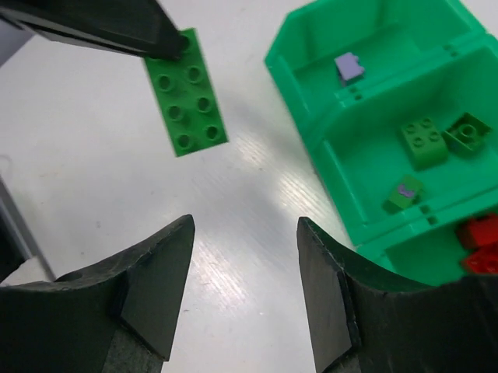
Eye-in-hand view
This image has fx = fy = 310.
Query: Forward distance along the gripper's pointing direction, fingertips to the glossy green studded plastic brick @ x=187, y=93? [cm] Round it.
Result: 6 centimetres
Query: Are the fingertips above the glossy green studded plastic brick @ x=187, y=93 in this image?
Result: no
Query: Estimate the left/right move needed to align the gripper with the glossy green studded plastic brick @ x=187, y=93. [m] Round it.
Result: 0.03 metres to the left
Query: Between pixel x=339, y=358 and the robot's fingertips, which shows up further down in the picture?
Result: pixel x=339, y=358
